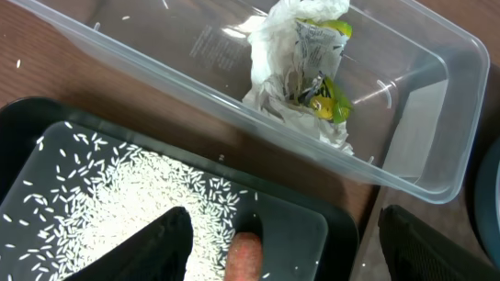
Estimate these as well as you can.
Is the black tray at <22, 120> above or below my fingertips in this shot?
above
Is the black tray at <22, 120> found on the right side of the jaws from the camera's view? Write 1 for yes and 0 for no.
0
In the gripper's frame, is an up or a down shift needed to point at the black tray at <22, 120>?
down
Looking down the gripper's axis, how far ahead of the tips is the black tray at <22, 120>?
around 118 mm
